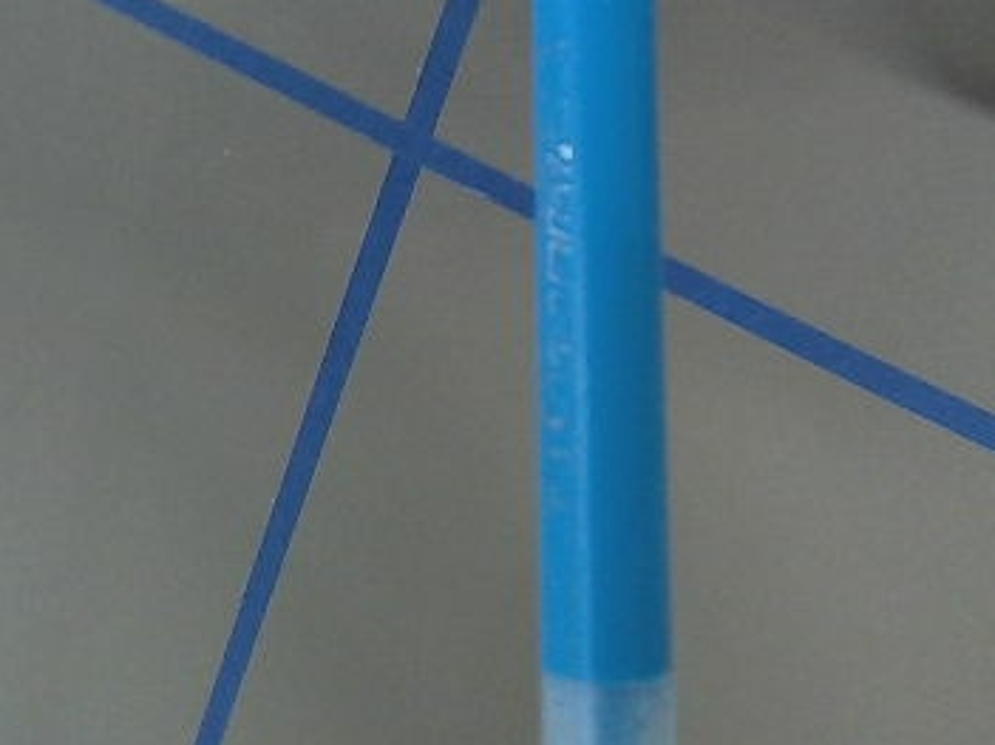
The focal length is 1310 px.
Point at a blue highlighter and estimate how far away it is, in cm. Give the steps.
Location: (608, 315)
Endpoints: (539, 386), (663, 384)
Size in pixels = sqrt((663 - 539)^2 + (386 - 384)^2) = 124 px
Physical size: about 1.5 cm
Depth = focal length * physical size / size in pixels = 1310 * 1.5 / 124 = 15.8 cm
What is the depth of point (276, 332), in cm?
44.3
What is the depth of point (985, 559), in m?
0.373
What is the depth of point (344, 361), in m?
0.436
